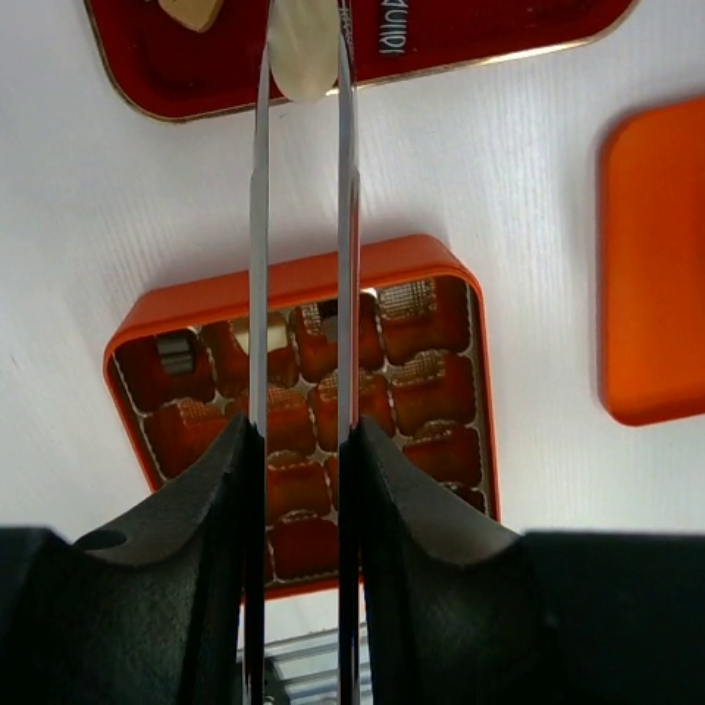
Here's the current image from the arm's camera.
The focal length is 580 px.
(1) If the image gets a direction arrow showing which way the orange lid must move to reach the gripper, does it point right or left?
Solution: Left
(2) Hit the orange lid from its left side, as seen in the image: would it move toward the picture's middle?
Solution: No
